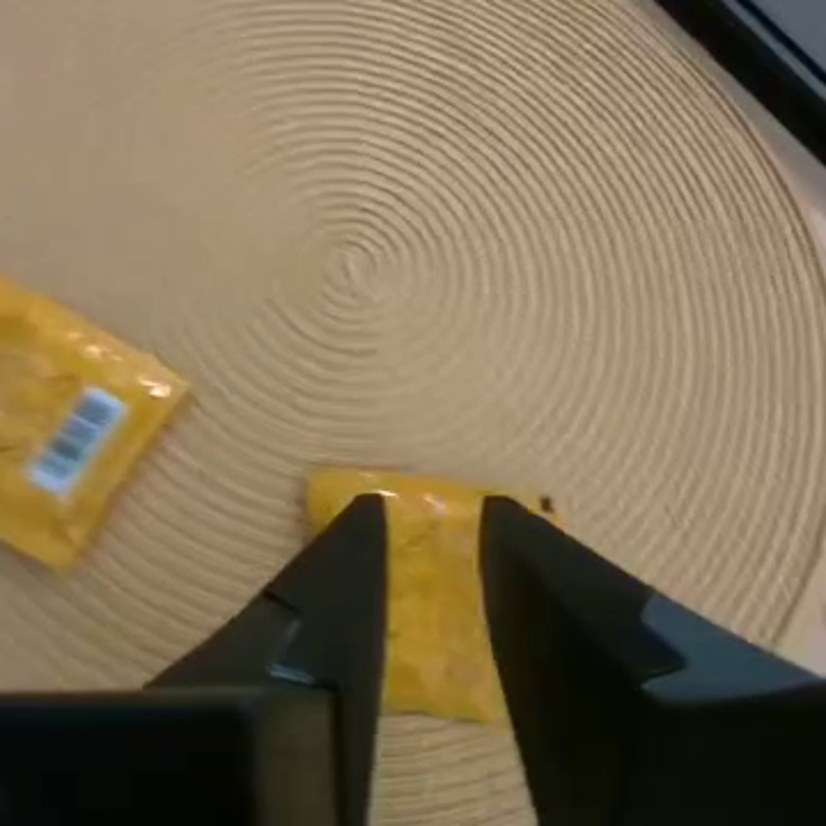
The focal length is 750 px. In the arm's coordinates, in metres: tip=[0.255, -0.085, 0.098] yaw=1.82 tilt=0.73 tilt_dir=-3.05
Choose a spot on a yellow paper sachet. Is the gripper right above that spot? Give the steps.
Yellow paper sachet: at (10, 414)
Spot straight below the gripper: (360, 613)
Error right in the picture ≈ -0.099 m
Error up in the picture ≈ 0.050 m
Picture right, in the arm's axes = (cos(yaw), sin(yaw)) = (cos(1.82), sin(1.82)) = (-0.247, 0.969)
Picture up, in the arm's axes = (-sin(yaw), cos(yaw)) = (-0.969, -0.247)
Move = error right * picture right + error up * picture up = -0.099 * (-0.247, 0.969) + 0.050 * (-0.969, -0.247) = (-0.024, -0.108) m
New position = tip + move = (0.255, -0.085) + (-0.024, -0.108) = (0.231, -0.193) m
Distance to move = sqrt((-0.024)^2 + (-0.108)^2) = 0.111 m
Lined up (within 0.02 m)? 0.111 >= 0.02, so no
